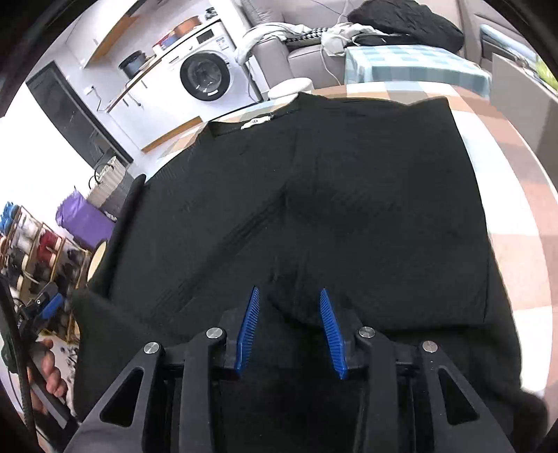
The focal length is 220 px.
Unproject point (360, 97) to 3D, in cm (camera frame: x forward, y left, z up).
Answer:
(27.6, -11.7, 22.6)

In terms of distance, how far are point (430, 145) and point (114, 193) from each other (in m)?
1.728

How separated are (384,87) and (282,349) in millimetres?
407

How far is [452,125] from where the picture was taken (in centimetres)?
15.5

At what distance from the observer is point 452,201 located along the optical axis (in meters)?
0.128

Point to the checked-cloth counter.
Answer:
[502,195]

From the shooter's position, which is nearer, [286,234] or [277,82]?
[286,234]

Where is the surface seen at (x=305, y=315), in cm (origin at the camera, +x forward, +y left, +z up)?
(12.9, -1.1, -5.0)

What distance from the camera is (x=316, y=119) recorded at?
25.4 centimetres

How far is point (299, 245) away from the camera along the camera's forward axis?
0.163 m

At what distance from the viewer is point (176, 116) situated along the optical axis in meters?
2.069

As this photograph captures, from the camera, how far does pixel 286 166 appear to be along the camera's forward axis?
21.7cm

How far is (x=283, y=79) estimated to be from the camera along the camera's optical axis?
1.461 m

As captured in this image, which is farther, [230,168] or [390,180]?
[230,168]

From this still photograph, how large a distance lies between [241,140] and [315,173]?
6.57 inches

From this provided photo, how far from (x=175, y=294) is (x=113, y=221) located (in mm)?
1666

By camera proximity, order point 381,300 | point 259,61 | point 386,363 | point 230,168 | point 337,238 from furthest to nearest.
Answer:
point 259,61 > point 230,168 > point 337,238 > point 381,300 > point 386,363

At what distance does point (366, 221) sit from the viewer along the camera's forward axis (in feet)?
0.497
